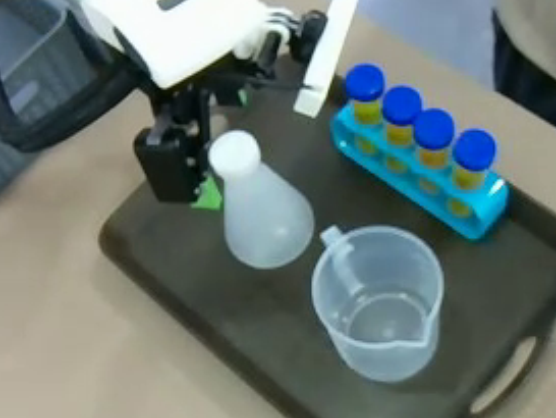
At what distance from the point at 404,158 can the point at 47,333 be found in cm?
38.3

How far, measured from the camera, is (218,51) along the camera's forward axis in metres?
0.38

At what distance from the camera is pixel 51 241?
29.74 inches

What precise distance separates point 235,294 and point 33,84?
0.31 m

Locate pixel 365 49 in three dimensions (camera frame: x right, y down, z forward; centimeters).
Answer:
(9.2, -17.3, 78.7)

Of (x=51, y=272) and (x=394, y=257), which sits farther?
(x=51, y=272)

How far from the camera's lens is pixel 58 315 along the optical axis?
713 millimetres

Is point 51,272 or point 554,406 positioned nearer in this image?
point 554,406

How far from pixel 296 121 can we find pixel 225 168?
20.0 cm

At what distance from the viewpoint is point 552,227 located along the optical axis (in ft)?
2.03

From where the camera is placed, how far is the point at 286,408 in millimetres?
588

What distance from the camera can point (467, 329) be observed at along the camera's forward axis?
24.13 inches

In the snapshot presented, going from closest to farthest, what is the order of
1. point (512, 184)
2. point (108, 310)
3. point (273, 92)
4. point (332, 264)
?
point (332, 264) → point (512, 184) → point (108, 310) → point (273, 92)

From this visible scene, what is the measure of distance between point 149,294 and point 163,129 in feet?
0.81

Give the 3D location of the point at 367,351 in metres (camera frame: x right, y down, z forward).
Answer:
(0.064, 0.102, 0.521)

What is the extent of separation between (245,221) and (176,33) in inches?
11.07

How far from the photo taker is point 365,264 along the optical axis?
1.927 feet

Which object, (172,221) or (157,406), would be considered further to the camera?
(172,221)

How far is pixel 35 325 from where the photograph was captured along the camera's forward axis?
2.336 feet

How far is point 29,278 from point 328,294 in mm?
343

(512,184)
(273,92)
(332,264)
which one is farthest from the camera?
(273,92)

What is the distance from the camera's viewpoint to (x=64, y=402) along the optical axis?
66.5cm

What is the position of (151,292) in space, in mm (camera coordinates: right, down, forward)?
(-116, 74, 665)
